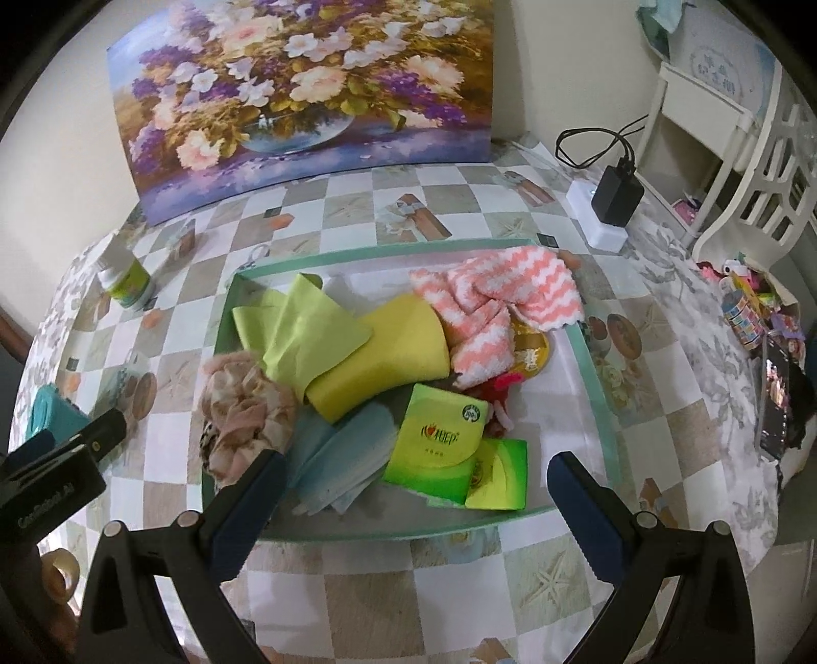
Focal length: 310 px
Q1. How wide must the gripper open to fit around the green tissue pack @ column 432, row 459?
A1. About 44 mm across.

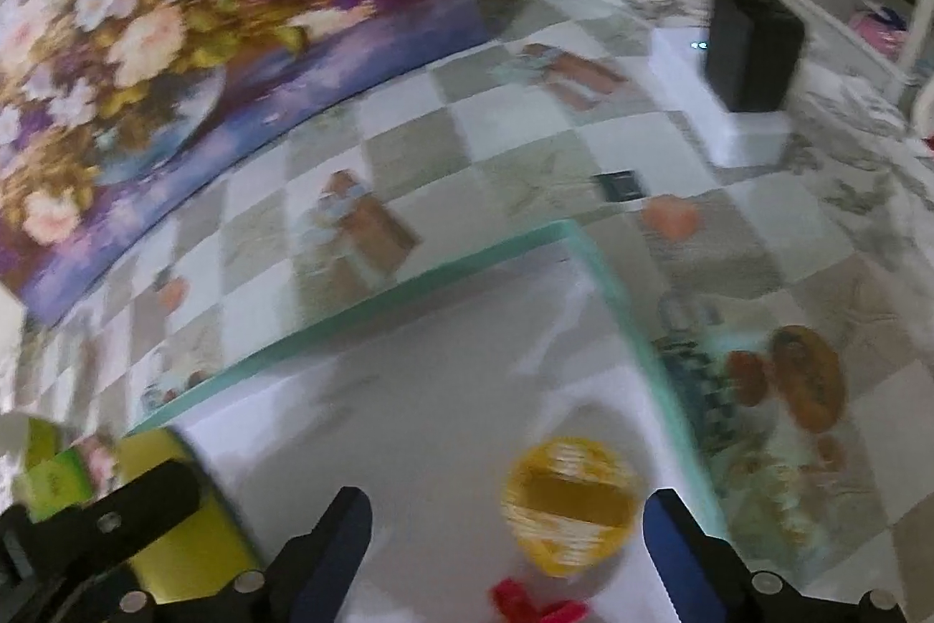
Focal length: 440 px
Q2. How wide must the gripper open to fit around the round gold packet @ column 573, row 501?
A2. About 50 mm across.

